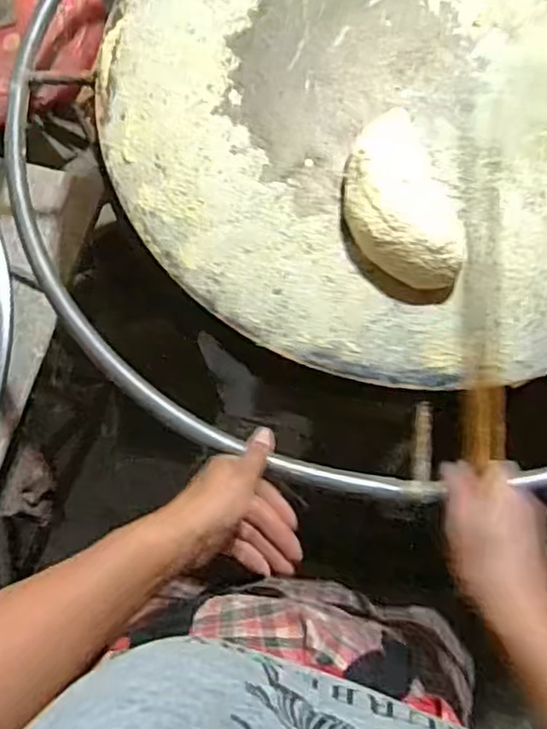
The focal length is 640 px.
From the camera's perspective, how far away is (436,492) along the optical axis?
0.54 m

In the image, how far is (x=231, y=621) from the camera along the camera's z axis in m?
0.46

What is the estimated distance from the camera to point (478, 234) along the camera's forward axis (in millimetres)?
568

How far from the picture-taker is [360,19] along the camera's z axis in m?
0.62

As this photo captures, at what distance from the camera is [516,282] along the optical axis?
0.56 metres

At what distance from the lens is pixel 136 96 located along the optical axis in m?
0.61

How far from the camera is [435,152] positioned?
58.3cm

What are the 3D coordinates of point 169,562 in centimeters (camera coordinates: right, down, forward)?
(-7.2, 13.3, 47.1)

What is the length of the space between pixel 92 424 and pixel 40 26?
89.4 cm

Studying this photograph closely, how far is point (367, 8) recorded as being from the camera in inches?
24.43

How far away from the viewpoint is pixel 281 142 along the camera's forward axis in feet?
1.94

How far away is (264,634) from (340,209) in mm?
352

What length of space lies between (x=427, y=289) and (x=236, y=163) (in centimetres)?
21.7

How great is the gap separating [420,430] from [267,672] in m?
0.31

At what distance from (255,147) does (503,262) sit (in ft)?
0.84

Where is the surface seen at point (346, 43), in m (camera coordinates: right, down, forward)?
(0.077, -0.332, 0.613)

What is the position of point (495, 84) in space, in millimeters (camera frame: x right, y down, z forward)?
(223, -282, 597)
